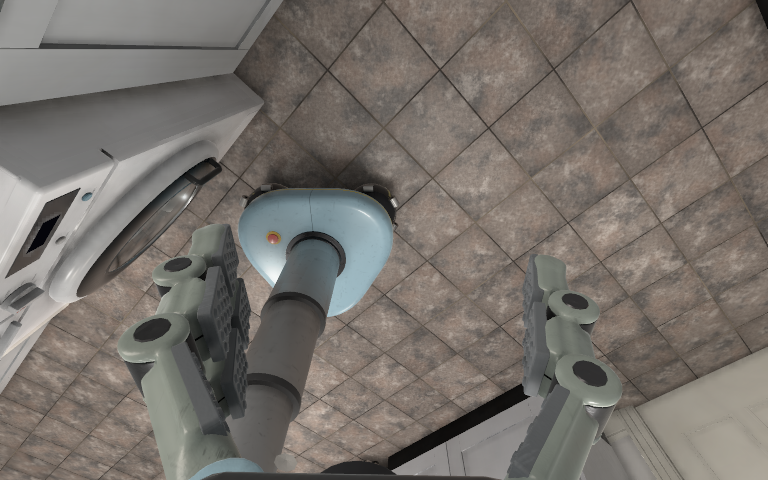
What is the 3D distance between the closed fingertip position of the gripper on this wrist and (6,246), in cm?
56.6

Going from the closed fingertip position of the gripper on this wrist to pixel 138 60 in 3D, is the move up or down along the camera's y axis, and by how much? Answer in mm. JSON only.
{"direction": "up", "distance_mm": 304}

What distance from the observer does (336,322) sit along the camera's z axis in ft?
5.279

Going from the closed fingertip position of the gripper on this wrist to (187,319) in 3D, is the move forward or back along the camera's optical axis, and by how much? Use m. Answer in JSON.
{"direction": "back", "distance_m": 0.055}

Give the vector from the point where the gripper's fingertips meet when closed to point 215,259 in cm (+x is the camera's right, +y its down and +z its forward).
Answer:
(-5.6, -0.7, -3.1)

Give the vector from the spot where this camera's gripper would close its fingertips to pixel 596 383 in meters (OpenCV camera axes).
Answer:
(0.052, 0.022, -0.062)

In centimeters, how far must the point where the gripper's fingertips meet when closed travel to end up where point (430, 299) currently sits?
142.6

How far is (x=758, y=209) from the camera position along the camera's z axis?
1.298m

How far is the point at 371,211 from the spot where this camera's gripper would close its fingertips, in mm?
914

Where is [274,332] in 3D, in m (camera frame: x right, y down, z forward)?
(-0.234, 0.198, 0.736)

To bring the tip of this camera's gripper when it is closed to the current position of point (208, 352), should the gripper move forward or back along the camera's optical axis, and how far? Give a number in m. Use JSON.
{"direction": "back", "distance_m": 0.047}

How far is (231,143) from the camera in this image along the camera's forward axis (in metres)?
1.150

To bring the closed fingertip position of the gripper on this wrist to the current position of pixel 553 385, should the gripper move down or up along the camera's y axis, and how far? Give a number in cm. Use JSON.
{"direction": "down", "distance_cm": 2.5}

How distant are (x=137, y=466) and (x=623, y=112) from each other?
3.244 meters

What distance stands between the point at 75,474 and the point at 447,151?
314.9 cm

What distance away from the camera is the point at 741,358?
1.671m

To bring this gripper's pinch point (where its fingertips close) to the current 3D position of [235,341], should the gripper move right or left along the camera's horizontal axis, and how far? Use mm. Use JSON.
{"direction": "left", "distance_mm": 49}

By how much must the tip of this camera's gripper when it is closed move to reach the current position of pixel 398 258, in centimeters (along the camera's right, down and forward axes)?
(6.1, 6.4, 128.8)

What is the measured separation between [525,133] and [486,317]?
82.3 cm

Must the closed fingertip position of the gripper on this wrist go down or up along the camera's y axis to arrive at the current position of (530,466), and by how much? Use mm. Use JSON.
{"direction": "down", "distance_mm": 32}
